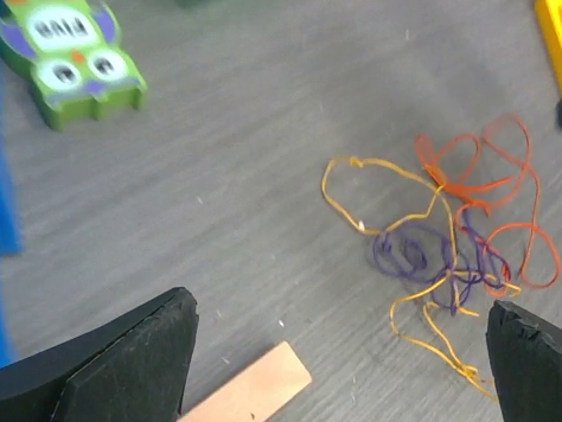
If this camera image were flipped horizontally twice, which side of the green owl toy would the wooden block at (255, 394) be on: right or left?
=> right
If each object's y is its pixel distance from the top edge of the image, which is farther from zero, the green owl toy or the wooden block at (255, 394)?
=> the wooden block
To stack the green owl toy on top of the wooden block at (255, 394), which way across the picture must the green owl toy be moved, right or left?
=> right
